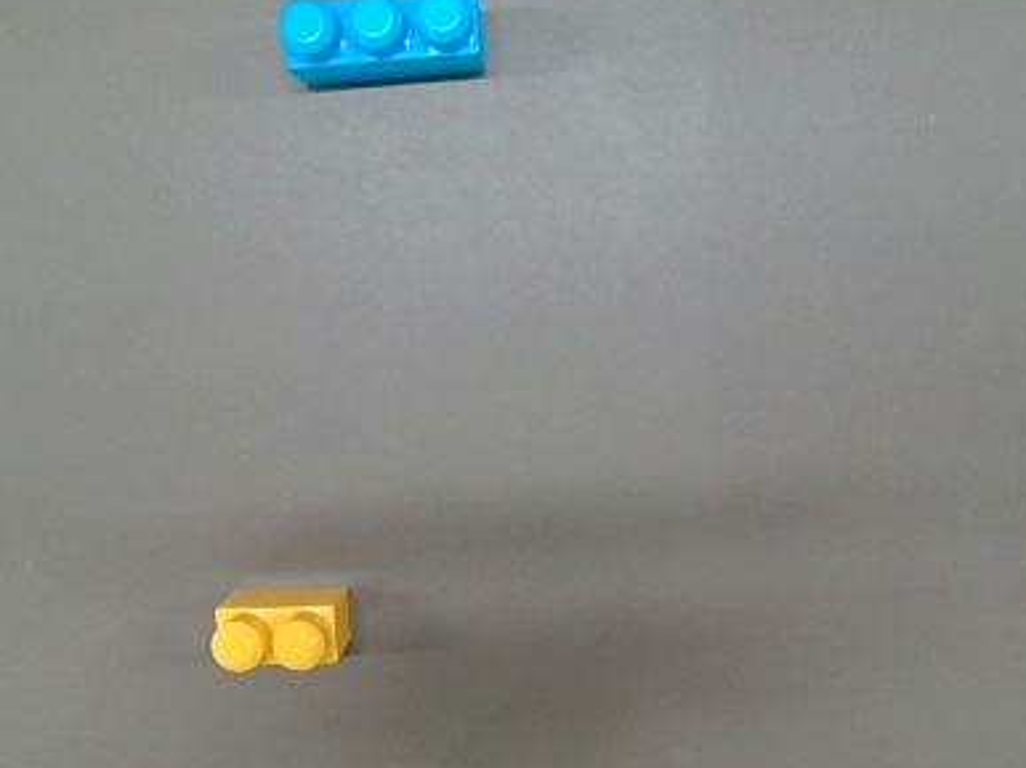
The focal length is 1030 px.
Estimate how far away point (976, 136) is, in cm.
52.6
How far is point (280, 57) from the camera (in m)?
0.528
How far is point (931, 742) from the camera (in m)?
0.572
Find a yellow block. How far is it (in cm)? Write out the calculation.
Pixel: (293, 631)
Opposite edges: (216, 631), (348, 627)
Size in the image = √((348 − 216)² + (631 − 627)²) = 132 px
Physical size ≈ 6.7 cm
Distance from the camera = focal length × physical size ÷ size in the image = 1030 × 6.7 ÷ 132 = 52.3 cm
